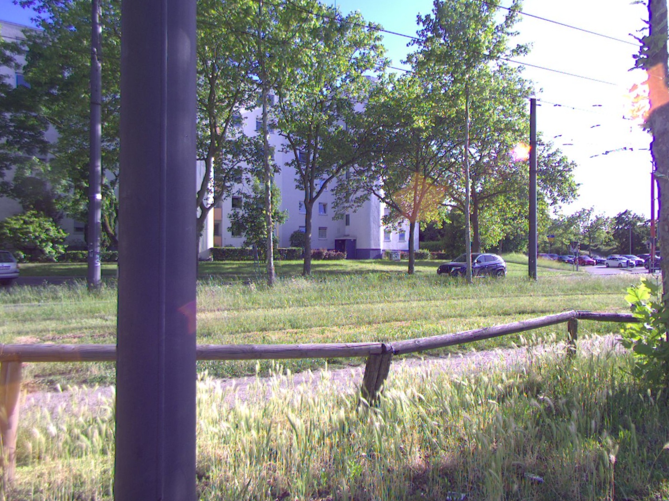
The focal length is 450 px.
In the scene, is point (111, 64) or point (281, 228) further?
point (281, 228)

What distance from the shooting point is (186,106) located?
1.97m

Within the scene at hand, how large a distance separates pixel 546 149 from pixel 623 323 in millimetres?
30690

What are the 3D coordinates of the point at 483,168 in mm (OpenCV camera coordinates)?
(10861, -5778, 32902)

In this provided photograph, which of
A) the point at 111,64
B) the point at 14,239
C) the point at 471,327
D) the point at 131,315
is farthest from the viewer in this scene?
the point at 14,239

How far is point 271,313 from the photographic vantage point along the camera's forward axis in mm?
8744

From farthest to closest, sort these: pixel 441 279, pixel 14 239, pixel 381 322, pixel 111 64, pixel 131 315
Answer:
pixel 14 239 > pixel 441 279 > pixel 131 315 > pixel 381 322 > pixel 111 64

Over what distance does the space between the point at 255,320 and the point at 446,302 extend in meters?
4.92

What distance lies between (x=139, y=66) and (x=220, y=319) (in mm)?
6730

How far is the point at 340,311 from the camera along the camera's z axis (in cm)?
944

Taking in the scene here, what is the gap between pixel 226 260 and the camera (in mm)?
34334

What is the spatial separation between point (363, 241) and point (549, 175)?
2423 centimetres

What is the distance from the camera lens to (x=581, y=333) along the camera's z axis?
25.7 feet

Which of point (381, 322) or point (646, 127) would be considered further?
point (381, 322)

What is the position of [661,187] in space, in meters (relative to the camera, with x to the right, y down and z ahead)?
(3.12, -0.57, 4.29)

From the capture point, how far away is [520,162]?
94.9 feet

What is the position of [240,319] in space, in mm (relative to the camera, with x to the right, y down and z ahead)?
(-1730, 1217, 8342)

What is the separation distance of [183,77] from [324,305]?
906 cm

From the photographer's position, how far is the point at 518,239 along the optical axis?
67.9 m

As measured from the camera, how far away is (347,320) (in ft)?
28.6

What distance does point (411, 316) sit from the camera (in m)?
9.49

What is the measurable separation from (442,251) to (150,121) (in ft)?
188
